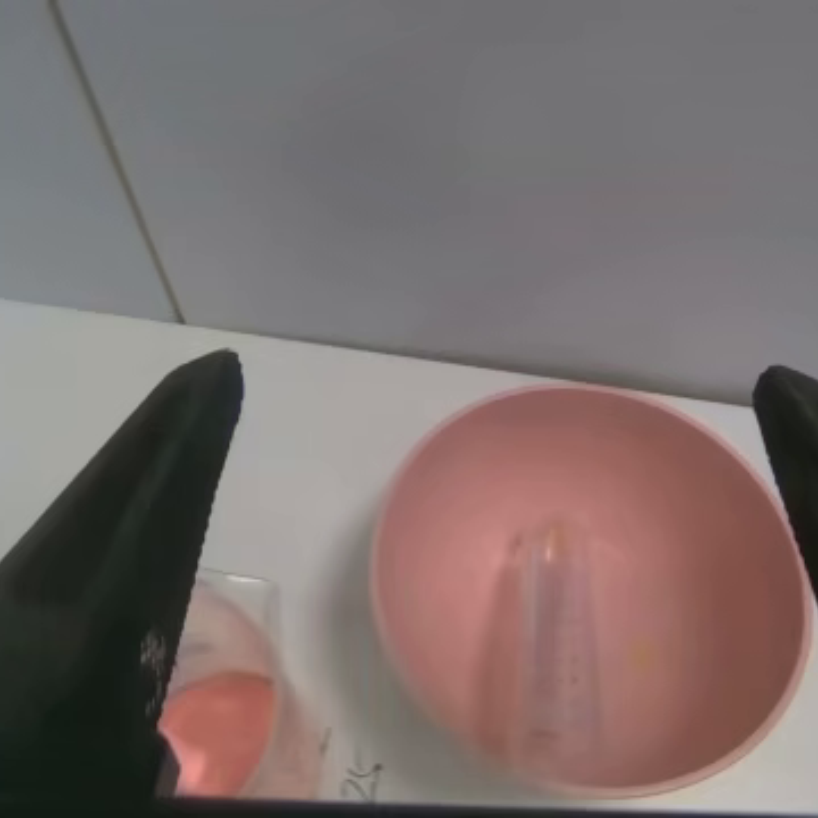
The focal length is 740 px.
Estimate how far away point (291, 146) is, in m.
0.30
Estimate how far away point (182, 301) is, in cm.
39.3
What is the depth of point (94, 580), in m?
0.07
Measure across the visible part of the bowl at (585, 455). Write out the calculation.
Physical size ≈ 14.7 cm
Edge pixels: (389, 490), (791, 691)
Apparent size = sqrt((791 - 389)^2 + (691 - 490)^2) = 449 px
